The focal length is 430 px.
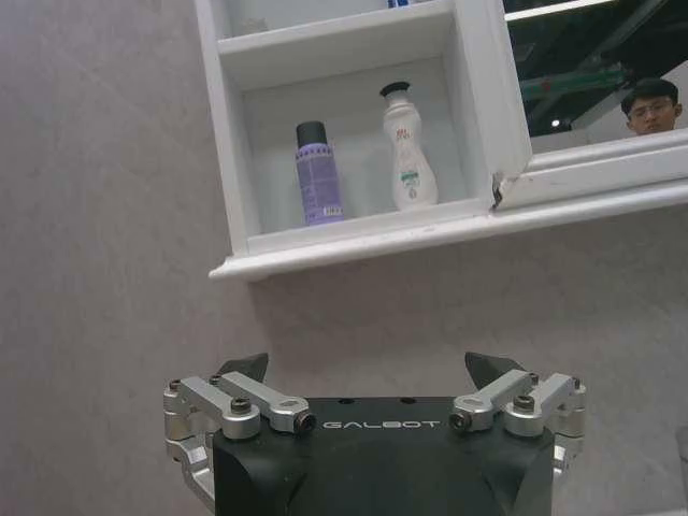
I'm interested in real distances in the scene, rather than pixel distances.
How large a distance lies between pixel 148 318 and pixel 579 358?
58.1cm

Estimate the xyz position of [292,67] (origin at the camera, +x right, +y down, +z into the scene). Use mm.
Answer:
(-67, -254, 544)

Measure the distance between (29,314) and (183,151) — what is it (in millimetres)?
314

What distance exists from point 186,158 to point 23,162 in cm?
23.6

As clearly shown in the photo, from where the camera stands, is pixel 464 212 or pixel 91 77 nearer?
pixel 464 212

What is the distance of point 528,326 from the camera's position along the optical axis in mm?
556

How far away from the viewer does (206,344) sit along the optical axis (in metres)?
0.576

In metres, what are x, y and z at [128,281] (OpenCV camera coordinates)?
(-0.300, 0.024, 0.584)

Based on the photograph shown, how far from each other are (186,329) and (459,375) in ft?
1.223

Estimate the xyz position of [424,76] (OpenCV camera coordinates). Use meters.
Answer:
(0.107, -0.255, 0.574)

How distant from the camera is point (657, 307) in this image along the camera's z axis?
550 millimetres

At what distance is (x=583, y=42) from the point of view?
1.551ft

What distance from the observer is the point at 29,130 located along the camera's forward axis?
596mm

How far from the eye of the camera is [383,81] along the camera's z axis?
576 mm

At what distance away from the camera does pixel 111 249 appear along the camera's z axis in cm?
58.6

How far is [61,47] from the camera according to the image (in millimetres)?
598

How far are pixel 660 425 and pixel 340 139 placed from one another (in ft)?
1.848

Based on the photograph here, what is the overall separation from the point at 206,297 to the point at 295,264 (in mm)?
212

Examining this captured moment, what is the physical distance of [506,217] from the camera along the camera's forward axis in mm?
436
